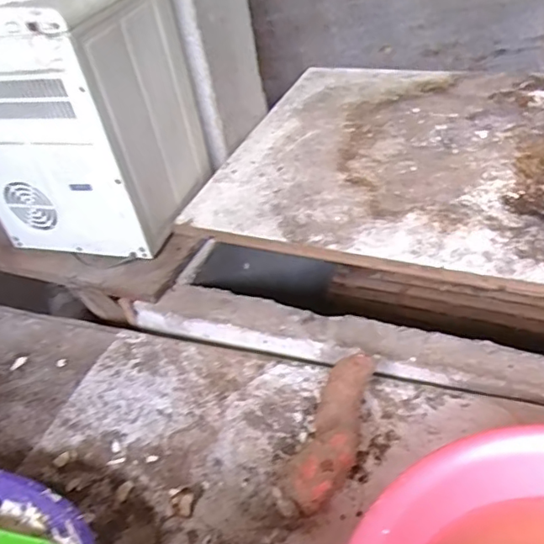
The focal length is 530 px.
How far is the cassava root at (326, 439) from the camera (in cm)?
64.7
